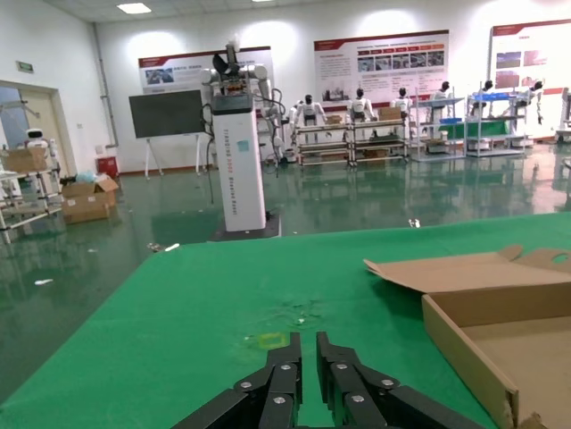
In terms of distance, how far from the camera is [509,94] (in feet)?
18.32

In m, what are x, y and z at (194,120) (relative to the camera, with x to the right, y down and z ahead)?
(-1.604, -1.665, 6.299)

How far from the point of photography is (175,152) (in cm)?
660.4

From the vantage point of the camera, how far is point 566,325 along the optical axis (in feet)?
1.55

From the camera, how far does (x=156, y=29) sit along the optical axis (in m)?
6.27

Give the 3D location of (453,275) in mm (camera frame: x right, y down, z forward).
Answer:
(298, 110, 609)

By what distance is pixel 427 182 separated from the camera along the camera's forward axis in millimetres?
4282

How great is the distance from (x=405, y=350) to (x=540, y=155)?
20.381ft

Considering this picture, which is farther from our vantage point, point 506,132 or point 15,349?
point 506,132

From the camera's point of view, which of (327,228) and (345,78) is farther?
(345,78)

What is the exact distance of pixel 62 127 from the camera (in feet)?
19.03

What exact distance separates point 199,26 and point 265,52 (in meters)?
1.28

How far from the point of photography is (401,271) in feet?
2.15

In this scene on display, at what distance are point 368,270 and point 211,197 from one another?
4.20 m

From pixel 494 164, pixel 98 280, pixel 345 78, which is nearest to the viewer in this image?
pixel 98 280

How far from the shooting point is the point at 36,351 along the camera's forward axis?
181.3 cm

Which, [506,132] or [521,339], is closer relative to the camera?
[521,339]

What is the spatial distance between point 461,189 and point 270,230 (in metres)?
2.35

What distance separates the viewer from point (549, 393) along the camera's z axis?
0.36m

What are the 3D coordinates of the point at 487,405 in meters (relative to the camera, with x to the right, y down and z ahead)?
(0.199, 0.187, 0.337)

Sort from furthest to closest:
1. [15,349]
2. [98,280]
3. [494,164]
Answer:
[494,164] → [98,280] → [15,349]

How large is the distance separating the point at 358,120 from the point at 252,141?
11.474 ft

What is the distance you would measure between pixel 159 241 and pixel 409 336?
121.24 inches
